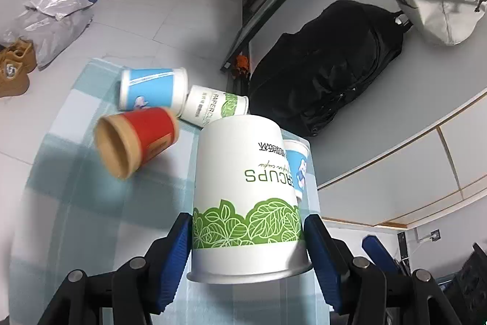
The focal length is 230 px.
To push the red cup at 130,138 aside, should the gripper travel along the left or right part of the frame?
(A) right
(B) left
B

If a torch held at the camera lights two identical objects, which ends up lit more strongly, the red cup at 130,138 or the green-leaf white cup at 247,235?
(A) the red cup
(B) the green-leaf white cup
B

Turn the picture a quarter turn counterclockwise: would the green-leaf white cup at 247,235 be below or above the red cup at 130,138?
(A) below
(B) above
B

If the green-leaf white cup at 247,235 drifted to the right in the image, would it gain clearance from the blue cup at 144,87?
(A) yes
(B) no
A

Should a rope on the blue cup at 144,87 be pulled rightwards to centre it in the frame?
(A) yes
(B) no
A

